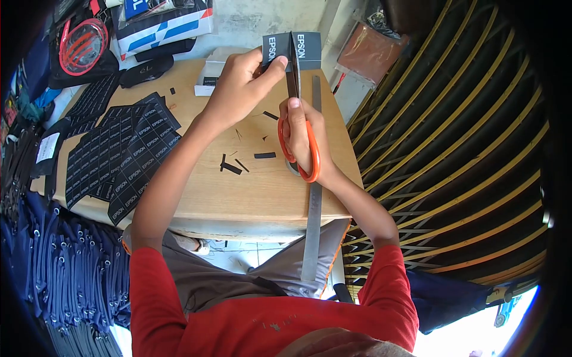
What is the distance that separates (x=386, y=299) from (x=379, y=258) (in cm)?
9.7

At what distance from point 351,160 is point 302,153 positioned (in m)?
0.230

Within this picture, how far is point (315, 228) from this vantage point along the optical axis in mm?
324

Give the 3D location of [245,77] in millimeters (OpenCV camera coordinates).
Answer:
(-32, -112, 176)

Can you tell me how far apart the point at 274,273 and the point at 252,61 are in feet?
1.654

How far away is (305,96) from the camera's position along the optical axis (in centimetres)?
48.9

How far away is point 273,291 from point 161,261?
0.962 feet

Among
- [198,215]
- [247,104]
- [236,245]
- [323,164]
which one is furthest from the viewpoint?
[236,245]

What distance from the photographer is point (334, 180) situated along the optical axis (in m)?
0.272

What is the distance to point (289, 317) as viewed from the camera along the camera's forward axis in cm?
26.0

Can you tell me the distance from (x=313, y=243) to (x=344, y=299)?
296 mm

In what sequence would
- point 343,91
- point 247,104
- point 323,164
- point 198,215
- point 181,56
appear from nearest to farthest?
point 247,104
point 323,164
point 198,215
point 181,56
point 343,91

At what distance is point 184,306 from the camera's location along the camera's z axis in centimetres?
34.9

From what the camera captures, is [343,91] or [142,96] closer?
[142,96]

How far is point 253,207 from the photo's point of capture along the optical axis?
32.7 centimetres

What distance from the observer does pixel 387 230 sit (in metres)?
0.307

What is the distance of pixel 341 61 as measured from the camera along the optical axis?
526 millimetres

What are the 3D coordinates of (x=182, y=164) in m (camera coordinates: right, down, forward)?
(-0.124, -0.021, 0.221)

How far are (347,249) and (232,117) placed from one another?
3.607ft

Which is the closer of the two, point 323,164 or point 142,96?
point 323,164

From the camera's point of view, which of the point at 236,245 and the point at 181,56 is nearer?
the point at 181,56

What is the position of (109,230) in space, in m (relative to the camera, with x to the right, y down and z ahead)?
(-0.886, 0.269, 0.646)

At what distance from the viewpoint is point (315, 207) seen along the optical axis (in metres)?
0.345
